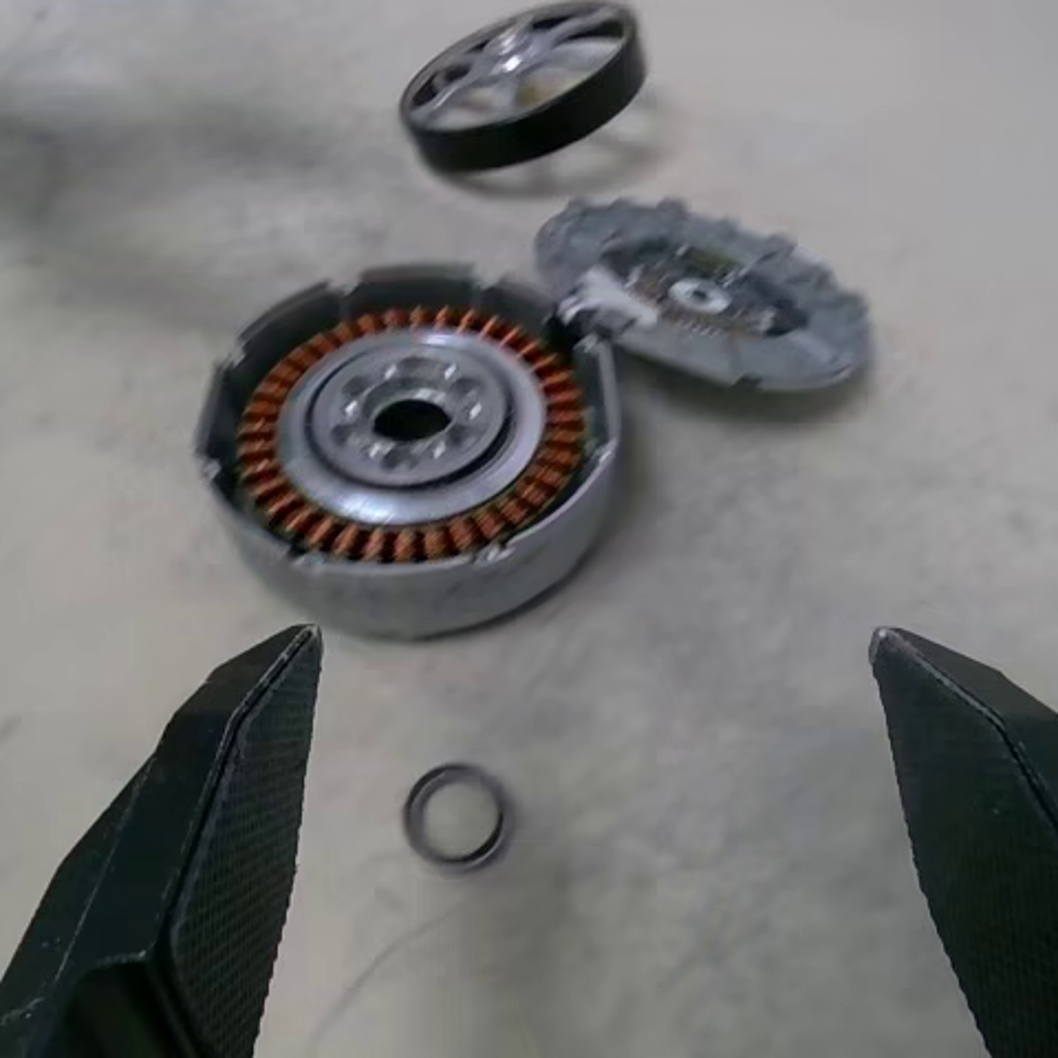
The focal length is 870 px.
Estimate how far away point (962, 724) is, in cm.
8.5
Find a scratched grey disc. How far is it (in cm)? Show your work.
Pixel: (715, 298)
Edges: (539, 239), (872, 350)
Apparent size = sqrt((872 - 539)^2 + (350 - 239)^2) = 351 px
Physical size: about 8.8 cm
Distance = focal length * physical size / apparent size = 870 * 8.8 / 351 = 21.8 cm
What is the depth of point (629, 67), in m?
0.265
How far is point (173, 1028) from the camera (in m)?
0.062
